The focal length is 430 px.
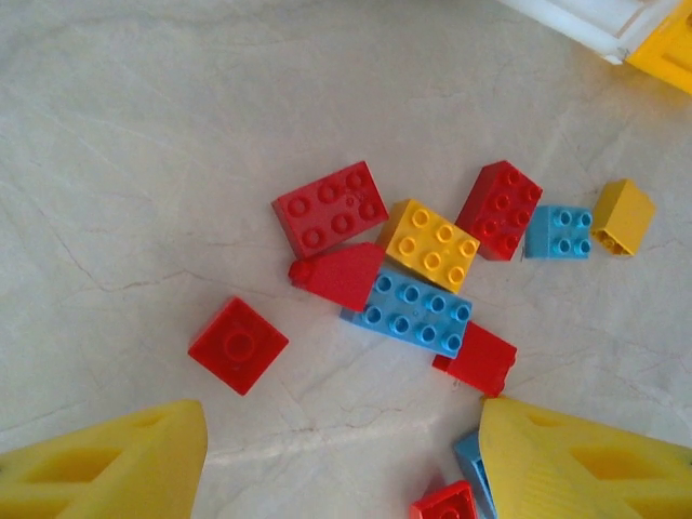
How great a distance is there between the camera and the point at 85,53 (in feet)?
0.607

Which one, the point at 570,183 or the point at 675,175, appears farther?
the point at 675,175

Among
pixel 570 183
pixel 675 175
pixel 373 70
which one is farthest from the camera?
pixel 675 175

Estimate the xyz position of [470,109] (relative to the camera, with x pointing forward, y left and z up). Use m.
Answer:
(0.249, -0.077, 0.089)

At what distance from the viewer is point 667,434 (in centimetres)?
30.5

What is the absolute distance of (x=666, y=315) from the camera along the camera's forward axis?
30.4 cm

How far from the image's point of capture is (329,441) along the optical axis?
22.3cm

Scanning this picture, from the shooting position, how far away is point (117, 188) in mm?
190

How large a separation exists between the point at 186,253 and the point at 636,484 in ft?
0.605

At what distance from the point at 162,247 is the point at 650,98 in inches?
13.20

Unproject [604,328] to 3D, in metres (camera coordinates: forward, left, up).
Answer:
(0.285, -0.179, -0.045)

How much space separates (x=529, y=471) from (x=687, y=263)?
0.329m

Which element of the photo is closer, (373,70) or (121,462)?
(121,462)

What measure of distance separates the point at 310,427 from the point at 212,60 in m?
0.189

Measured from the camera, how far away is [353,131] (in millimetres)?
226

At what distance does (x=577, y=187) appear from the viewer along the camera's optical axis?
27.6 centimetres

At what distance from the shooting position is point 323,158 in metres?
0.221
